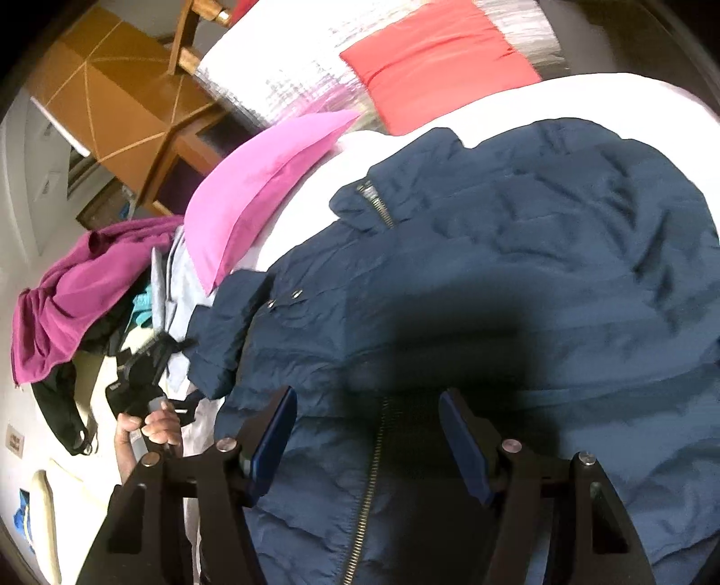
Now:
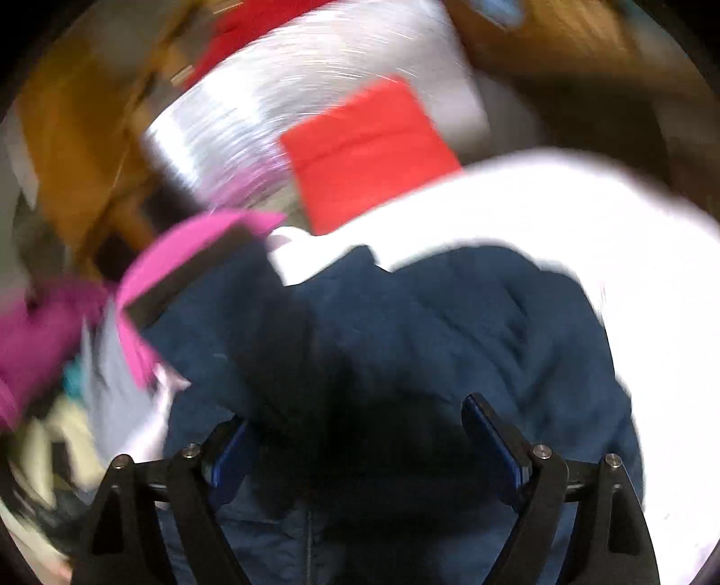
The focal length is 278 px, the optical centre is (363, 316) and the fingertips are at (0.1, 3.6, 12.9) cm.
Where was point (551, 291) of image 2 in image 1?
[649, 155]
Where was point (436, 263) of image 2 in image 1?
[525, 132]
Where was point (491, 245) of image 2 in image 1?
[576, 118]
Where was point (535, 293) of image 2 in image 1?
[634, 157]
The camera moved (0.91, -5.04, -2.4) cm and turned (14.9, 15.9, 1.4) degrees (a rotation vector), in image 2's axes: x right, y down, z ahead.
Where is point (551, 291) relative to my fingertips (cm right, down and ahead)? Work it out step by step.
In image 1: (649, 155)
Lens distortion: too large to triangulate
Estimated depth ≈ 16.0 cm
Right of the camera ≈ 13.1 cm
Down from the camera ≈ -1.7 cm
Offset = (right, down, depth) - fingertips = (13.1, -1.7, 16.0) - (0.1, 3.6, 12.9) = (13.0, -5.3, 3.1) cm
Between the fingers? no
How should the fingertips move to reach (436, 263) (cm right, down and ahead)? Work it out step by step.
In image 1: (525, 132)
Lens distortion: too large to triangulate
Estimated depth ≈ 24.2 cm
Right of the camera ≈ 6.6 cm
Down from the camera ≈ -4.8 cm
Offset = (right, down, depth) - fingertips = (6.6, -4.8, 24.2) - (0.1, 3.6, 12.9) = (6.5, -8.4, 11.3) cm
Between the fingers? no
